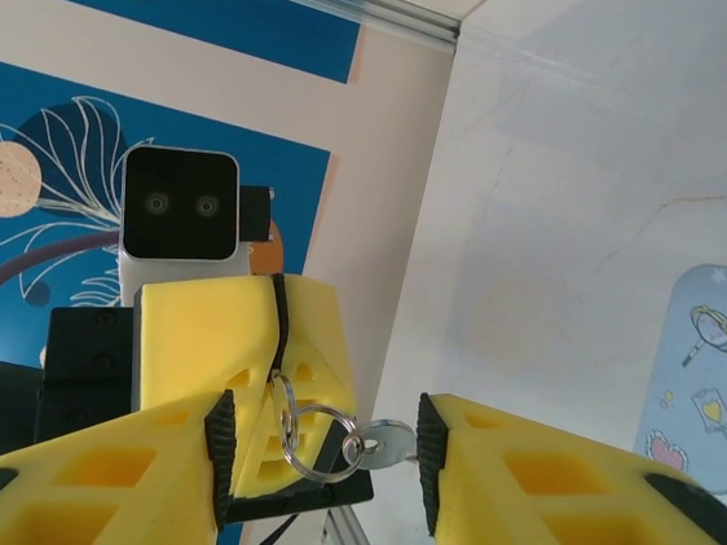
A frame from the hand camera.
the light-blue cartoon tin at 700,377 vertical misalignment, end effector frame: 6.5 cm down
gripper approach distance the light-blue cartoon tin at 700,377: 8.2 cm
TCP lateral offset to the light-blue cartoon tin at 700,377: 14.6 cm to the right
